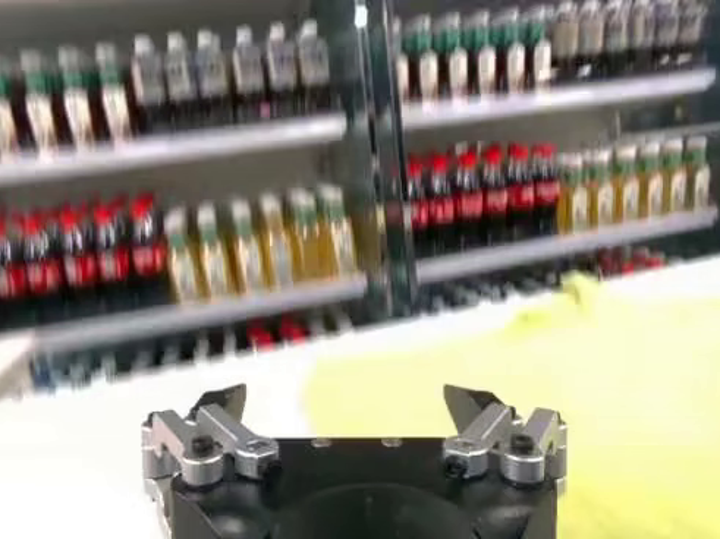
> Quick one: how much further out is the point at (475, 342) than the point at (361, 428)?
Just about 101 mm.
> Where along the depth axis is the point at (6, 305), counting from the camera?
It's about 682 mm away.
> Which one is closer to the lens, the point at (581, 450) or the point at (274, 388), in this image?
Closer: the point at (581, 450)
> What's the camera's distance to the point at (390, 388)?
It's 365 mm away.
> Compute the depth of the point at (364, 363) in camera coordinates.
Close to 399 mm.
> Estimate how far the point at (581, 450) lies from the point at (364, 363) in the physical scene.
Straight line: 166 mm.
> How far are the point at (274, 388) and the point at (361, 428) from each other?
That's roughly 81 mm.
